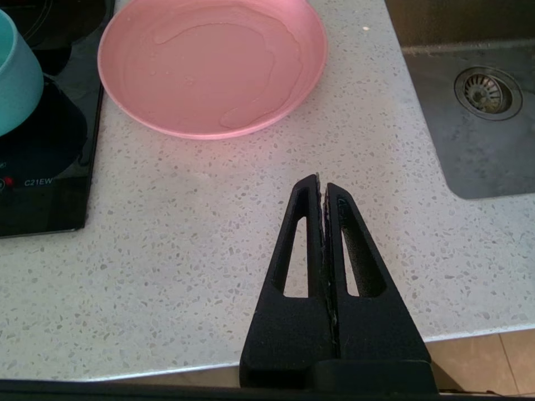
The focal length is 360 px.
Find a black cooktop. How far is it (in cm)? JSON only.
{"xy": [4, 195], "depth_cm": 28.6}
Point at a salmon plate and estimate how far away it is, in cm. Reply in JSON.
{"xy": [212, 64], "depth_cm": 35.2}
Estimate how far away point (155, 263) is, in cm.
27.1
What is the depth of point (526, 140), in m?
0.59
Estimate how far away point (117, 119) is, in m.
0.33
